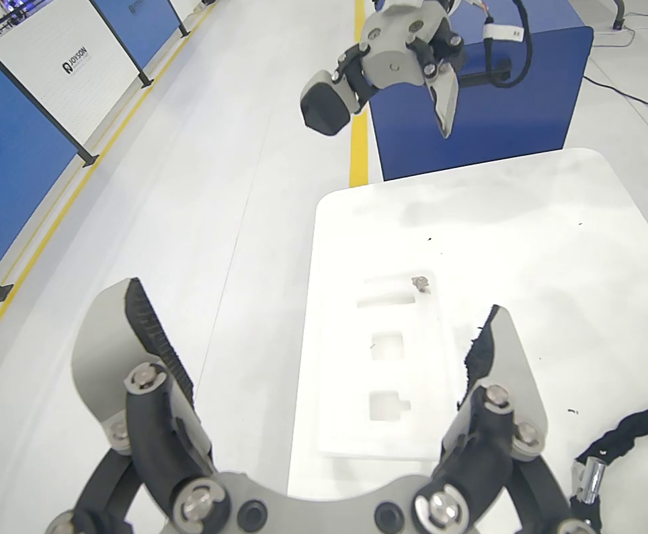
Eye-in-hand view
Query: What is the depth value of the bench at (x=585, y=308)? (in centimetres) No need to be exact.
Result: It's roughly 47 centimetres from the lens.
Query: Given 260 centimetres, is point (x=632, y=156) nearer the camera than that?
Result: Yes
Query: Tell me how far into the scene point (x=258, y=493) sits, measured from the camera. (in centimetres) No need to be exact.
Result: Its depth is about 6 centimetres.
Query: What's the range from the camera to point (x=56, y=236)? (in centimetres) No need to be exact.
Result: I'd estimate 245 centimetres.
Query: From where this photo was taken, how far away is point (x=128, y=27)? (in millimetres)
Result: Estimated at 3694 millimetres.
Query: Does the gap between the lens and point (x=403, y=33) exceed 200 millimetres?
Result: Yes
